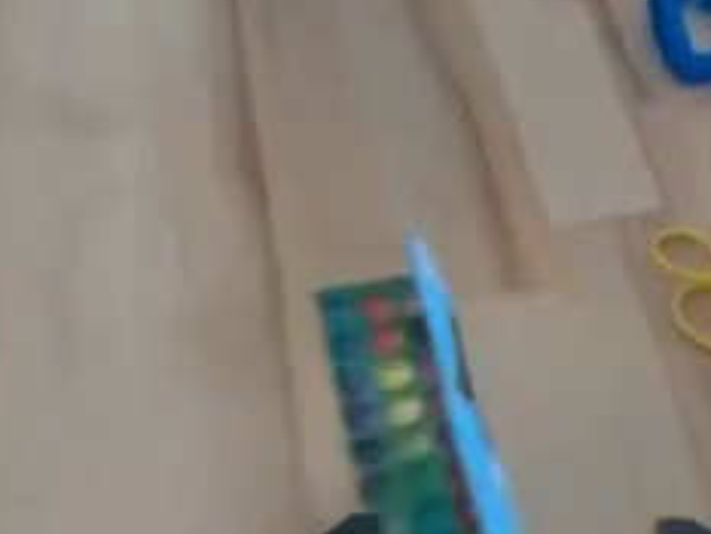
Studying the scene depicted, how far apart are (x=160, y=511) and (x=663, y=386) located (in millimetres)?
156

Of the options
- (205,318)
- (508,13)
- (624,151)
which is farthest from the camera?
(508,13)

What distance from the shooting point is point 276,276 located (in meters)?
0.33

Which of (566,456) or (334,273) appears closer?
(566,456)

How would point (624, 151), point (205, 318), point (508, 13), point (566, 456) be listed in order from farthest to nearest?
point (508, 13)
point (624, 151)
point (205, 318)
point (566, 456)

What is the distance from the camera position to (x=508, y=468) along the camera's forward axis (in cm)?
28.4

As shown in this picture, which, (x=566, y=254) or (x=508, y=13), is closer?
(x=566, y=254)

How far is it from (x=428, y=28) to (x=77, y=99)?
137 mm

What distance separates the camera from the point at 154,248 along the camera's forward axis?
0.34 metres

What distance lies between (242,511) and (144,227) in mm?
114

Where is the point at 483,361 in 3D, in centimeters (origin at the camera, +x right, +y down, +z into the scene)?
(4.1, 3.0, 30.7)

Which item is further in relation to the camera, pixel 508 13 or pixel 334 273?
pixel 508 13

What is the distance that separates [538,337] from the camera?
0.31 metres

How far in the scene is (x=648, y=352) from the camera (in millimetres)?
305

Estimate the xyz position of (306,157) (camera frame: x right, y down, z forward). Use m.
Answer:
(-0.016, -0.038, 0.364)

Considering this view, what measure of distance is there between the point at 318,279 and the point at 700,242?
130 mm

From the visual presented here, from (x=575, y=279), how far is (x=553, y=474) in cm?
7.2

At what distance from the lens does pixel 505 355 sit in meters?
0.31

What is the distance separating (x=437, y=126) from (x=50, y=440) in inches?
6.88

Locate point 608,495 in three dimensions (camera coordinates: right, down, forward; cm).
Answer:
(7.4, 6.7, 27.6)

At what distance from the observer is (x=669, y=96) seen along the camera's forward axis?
374 millimetres

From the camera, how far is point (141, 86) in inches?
15.43

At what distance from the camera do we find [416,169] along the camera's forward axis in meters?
0.36
